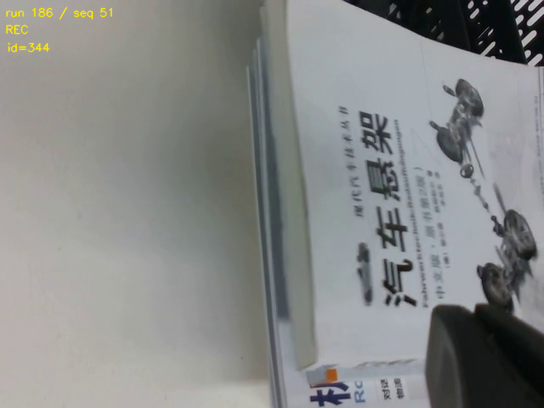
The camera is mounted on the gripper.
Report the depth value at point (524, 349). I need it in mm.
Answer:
88 millimetres from the camera.
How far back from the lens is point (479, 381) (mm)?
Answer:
78 millimetres or so.
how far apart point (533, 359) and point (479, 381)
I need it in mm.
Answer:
I'd say 15 millimetres.
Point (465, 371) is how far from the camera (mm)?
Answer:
Roughly 82 millimetres from the viewpoint.
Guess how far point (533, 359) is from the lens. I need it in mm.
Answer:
86 millimetres, roughly.
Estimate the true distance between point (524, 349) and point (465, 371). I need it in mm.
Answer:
That's roughly 14 millimetres.
